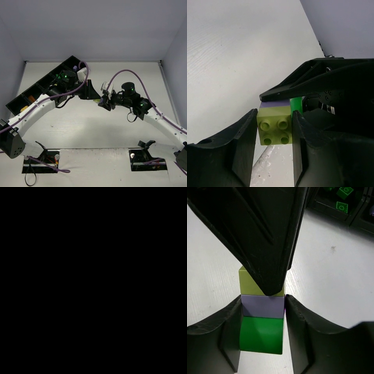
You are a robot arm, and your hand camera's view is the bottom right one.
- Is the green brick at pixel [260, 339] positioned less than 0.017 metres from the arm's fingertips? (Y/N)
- N
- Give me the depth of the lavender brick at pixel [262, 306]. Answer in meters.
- approx. 0.13 metres
